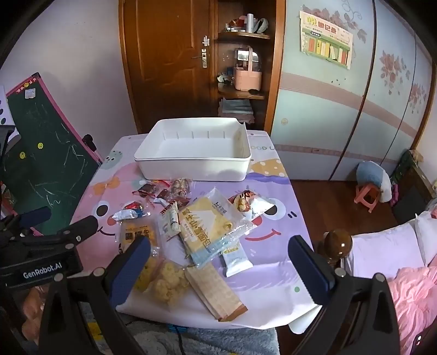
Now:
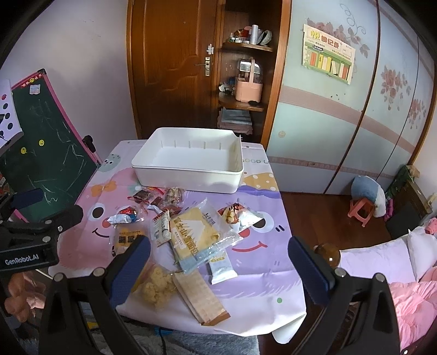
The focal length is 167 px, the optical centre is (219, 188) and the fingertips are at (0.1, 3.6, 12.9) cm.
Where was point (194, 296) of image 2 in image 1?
[209, 290]
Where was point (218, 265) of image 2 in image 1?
[232, 256]
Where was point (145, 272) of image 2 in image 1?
[156, 269]
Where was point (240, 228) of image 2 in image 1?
[253, 216]
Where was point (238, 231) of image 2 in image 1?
[251, 219]
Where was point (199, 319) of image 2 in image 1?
[216, 315]
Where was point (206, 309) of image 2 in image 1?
[222, 304]
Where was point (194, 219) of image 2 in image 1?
[204, 209]
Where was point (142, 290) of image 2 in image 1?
[153, 288]
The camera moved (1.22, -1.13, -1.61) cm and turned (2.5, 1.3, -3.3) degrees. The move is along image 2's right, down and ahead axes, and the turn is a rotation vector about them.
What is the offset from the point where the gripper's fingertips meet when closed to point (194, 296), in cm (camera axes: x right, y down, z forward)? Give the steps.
Match in image 1: (209, 290)
Lens distortion: too large to triangulate
Depth by eye ≈ 25.7 cm
Right of the camera ≈ -4.6 cm
Down from the camera ≈ 19.8 cm
Offset = (right, down, depth) − fingertips = (-4.6, 19.8, 25.7) − (0.1, 3.6, 12.9) = (-4.7, 16.2, 12.8) cm
Would closing now pinch that exact spot? no
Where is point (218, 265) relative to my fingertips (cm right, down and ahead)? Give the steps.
Match in image 1: (232, 256)
Lens distortion: small
Corrected for the turn = (232, 256) rotated by (-2.5, -1.3, 3.3) degrees = (224, 265)
Parallax in x = 224 − 218 = 6 px, too small to triangulate
Depth by eye ≈ 31.0 cm
Right of the camera ≈ -0.1 cm
Down from the camera ≈ 15.5 cm
Offset = (right, down, depth) − fingertips = (-0.1, 15.5, 31.0) − (0.1, 3.6, 12.9) = (-0.2, 11.9, 18.1) cm
Would closing now pinch that exact spot? no
